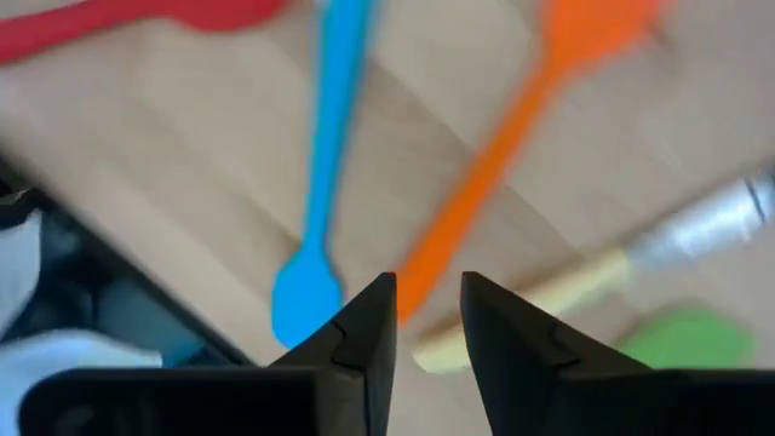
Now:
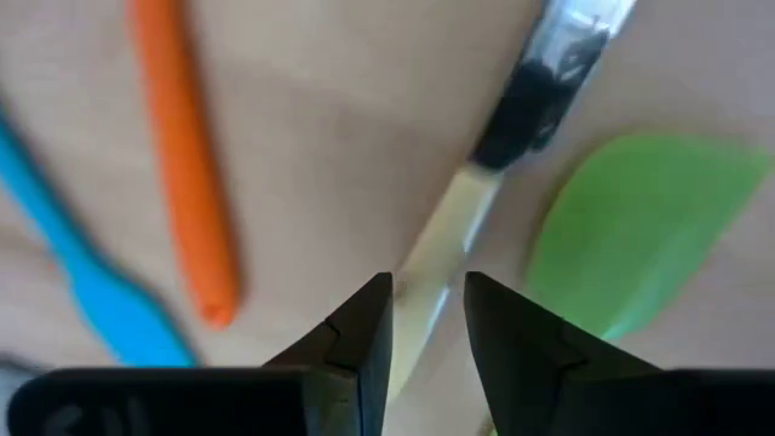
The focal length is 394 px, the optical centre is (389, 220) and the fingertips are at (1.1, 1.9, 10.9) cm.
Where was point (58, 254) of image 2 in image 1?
[301, 246]
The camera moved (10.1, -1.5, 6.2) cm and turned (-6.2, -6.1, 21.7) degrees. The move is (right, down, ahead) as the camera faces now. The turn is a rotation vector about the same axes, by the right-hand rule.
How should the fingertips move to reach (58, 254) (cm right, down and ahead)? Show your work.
Same point in image 1: (301, 246)
Lens distortion: small
Without the rotation = (301, 246) rotated by (6.2, 6.1, -21.7) degrees = (351, 226)
Disparity in x = 351 - 58 = 293 px
Pixels from centre = 351 - 389 = -38 px
Depth = (focal length · move right - pixels from centre · move ahead) / disparity = (394 · 10.1 - (-38) · 6.2) / 293 = (3979.4 - (-235.6)) / 293 = 4215 / 293 = 14.4 cm
Right of the camera ≈ -12.3 cm
Down from the camera ≈ 1.3 cm
From the fingertips = (right, down, depth) - fingertips = (-12.3, 1.3, 14.4) - (1.1, 1.9, 10.9) = (-13.4, -0.6, 3.5) cm
Between the fingers? no
